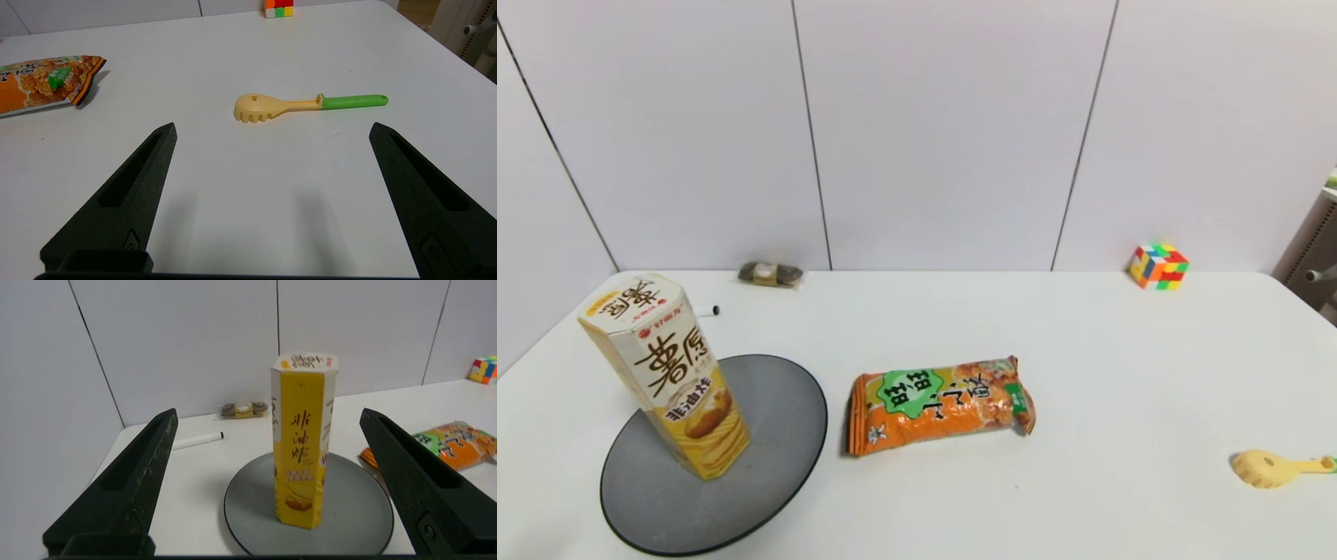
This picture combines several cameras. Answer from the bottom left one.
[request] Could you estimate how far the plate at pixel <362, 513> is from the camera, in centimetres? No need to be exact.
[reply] 33
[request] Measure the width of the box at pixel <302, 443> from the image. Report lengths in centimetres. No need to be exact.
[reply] 6
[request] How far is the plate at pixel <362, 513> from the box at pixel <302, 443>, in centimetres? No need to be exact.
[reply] 16
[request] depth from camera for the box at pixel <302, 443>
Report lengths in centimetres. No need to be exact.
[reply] 25
